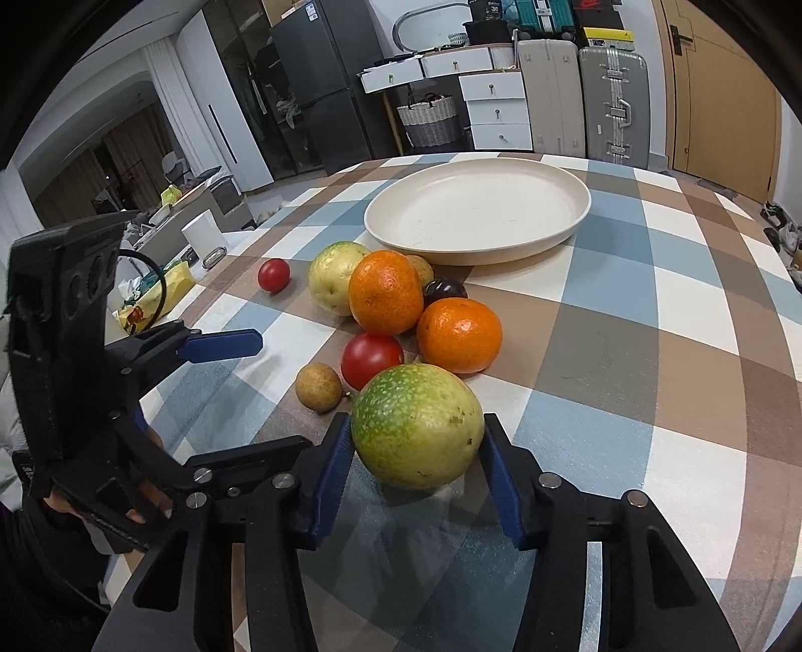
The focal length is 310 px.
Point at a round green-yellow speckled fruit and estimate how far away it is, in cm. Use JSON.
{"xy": [416, 420], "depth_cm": 9.6}
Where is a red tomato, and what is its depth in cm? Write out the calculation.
Location: (369, 354)
Endpoints: (342, 373), (395, 339)
Apparent size = √((395 - 342)² + (373 - 339)²) = 63 px
Actual size ≈ 3.2 cm
Depth = focal length × actual size / apparent size = 310 × 3.2 / 63 = 15.7 cm
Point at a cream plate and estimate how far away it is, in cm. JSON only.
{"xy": [477, 211], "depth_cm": 26.5}
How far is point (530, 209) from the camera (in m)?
0.249
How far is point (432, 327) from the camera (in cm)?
14.4
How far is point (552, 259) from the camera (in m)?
0.205
